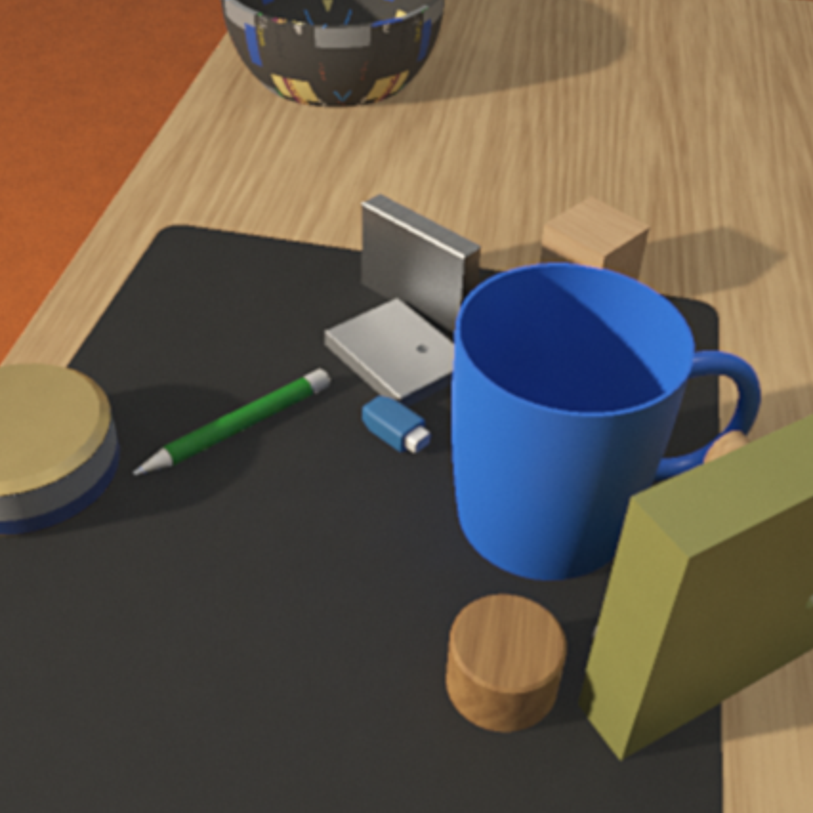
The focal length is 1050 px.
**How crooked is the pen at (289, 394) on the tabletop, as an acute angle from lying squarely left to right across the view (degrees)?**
39 degrees

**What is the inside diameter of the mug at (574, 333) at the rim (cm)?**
9.2 cm

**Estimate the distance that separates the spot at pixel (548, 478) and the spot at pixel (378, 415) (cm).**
13.1 cm

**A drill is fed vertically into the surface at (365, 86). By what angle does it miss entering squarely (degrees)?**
64 degrees

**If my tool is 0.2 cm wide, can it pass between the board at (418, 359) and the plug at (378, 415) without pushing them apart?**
yep

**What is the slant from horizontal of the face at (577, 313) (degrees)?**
89 degrees

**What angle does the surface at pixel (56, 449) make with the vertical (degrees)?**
90 degrees

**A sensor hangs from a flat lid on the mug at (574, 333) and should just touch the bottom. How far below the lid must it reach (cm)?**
10.3 cm

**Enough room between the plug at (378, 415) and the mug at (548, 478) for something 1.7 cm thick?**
yep

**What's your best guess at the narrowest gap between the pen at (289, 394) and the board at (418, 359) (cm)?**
1.9 cm

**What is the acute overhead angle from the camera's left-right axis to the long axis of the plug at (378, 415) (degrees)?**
44 degrees

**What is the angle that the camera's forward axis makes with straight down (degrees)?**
47 degrees

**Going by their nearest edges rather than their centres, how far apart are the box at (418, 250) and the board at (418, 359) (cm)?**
0.4 cm

